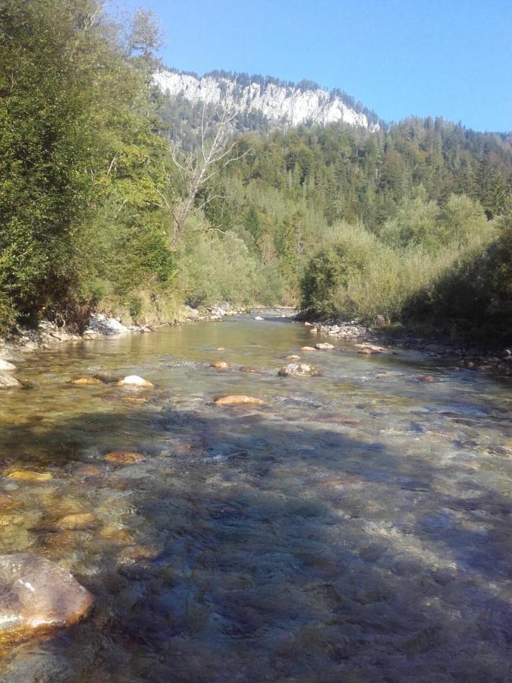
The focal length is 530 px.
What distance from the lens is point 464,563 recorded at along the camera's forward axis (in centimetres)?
386

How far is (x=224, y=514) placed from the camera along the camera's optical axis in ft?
15.2

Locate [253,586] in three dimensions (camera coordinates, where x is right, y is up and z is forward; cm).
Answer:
(-2, -164, 353)

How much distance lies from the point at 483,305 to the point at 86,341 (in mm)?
15073

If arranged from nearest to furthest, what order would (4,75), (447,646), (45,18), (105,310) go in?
(447,646), (4,75), (45,18), (105,310)

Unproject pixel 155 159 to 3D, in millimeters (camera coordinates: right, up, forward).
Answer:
(-6435, 11676, 33906)

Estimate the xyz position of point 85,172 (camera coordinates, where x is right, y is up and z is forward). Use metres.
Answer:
(-4.68, 4.62, 14.45)

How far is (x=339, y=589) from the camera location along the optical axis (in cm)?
352

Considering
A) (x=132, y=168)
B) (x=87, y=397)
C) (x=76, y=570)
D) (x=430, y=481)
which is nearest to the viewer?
(x=76, y=570)

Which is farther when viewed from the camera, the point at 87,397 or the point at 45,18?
the point at 45,18

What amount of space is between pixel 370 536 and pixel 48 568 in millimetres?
2424

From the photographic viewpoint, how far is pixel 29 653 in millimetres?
2736

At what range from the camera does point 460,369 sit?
14.8m

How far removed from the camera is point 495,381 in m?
12.6

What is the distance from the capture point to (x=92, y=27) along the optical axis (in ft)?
83.0

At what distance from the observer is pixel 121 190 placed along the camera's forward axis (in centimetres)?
2612

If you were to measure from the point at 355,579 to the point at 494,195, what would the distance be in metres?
80.8

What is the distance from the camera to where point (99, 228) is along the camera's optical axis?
60.5ft

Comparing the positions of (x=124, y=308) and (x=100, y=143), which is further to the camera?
(x=124, y=308)

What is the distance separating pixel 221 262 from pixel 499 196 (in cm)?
4304

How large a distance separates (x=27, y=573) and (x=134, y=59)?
32798 millimetres

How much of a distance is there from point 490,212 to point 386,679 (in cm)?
7160

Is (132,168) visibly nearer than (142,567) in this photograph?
No
